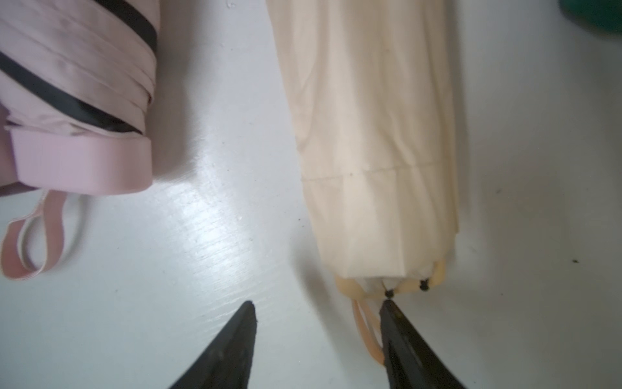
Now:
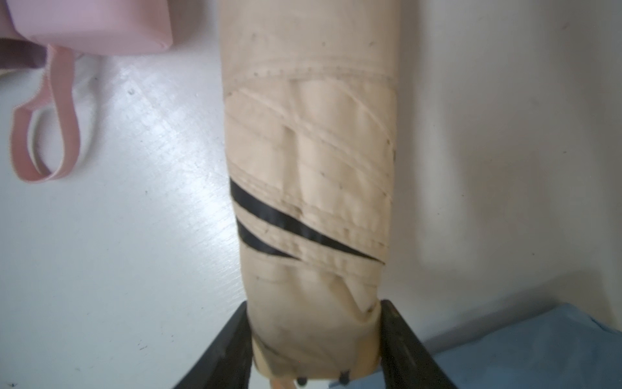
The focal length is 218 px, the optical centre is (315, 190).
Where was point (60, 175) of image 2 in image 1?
[40, 269]
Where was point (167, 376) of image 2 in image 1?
out of view
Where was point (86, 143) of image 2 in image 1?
[70, 244]
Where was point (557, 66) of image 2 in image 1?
[497, 219]
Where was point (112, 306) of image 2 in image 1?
[68, 388]
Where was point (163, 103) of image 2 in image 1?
[141, 218]
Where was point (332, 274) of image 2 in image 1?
out of view
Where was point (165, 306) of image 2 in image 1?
out of view
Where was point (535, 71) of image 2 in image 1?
[477, 221]
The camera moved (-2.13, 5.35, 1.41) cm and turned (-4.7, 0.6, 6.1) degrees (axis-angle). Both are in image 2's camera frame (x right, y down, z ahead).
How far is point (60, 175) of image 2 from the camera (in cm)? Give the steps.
In image 1: (40, 269)
Lens distortion: small
Corrected for the turn = (40, 269) rotated by (4.7, -0.6, -6.1) degrees = (52, 278)
Parallax in y = 278 - 175 = 103 px
Pixels from centre = 278 - 190 = 88 px
Depth = (focal length * move down - pixels from centre * move ahead) / parallax = (218 * 5.35 - 88 * 1.41) / 103 = (1166.3 - 124.08) / 103 = 1042.22 / 103 = 10.1 cm
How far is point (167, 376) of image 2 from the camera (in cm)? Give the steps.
In image 1: out of view, so can't triangulate
Estimated depth ≈ 14.2 cm
